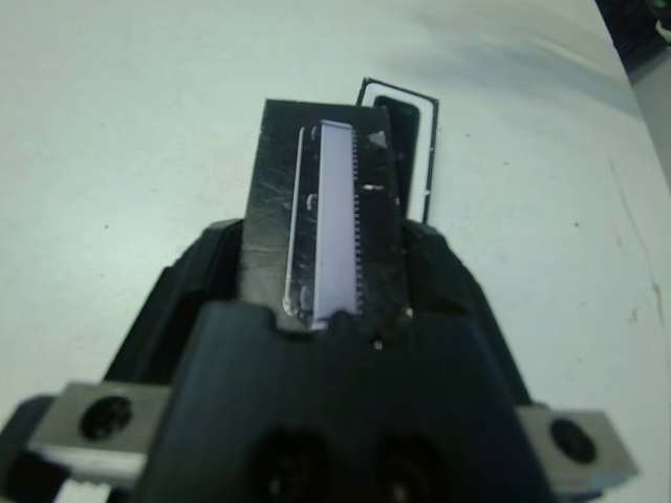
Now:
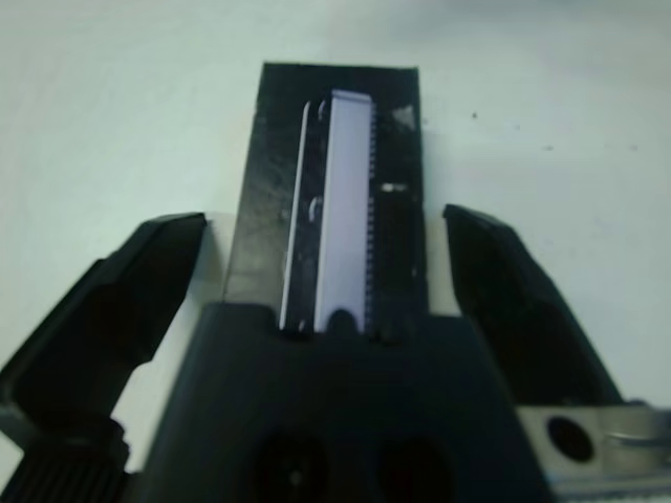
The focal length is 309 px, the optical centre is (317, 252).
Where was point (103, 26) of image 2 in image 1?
[255, 49]
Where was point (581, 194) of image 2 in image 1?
[508, 201]
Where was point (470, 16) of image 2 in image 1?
[462, 104]
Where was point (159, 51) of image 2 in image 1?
[289, 73]
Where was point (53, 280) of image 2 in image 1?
[218, 169]
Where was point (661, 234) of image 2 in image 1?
[549, 229]
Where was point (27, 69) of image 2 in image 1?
[205, 56]
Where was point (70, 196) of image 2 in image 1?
[231, 131]
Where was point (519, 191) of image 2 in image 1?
[477, 191]
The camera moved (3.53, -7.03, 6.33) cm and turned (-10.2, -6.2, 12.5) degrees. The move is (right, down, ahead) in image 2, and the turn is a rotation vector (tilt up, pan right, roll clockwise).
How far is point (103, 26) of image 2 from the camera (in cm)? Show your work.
In image 1: (255, 49)
Lens distortion: small
Without the rotation = (255, 49) rotated by (10.2, 6.2, -12.5) degrees = (229, -16)
Disparity in x = 229 − 103 = 126 px
Pixels from centre = 229 − 317 = -88 px
Depth = (focal length × move right − pixels from centre × move ahead) ÷ disparity = (309 × 3.53 − (-88) × 6.33) ÷ 126 = (1090.77 − (-557.04)) ÷ 126 = 1647.81 ÷ 126 = 13.1 cm
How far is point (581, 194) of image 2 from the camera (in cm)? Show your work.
In image 1: (508, 201)
Lens distortion: small
Without the rotation = (508, 201) rotated by (10.2, 6.2, -12.5) degrees = (547, 85)
Disparity in y = 85 − 194 = -109 px
Pixels from centre = 85 − 252 = -167 px
Depth = (focal length × move down − pixels from centre × move ahead) ÷ disparity = (309 × (-7.03) − (-167) × 6.33) ÷ (-109) = (-2172.27 − (-1057.11)) ÷ (-109) = -1115.16 ÷ (-109) = 10.2 cm
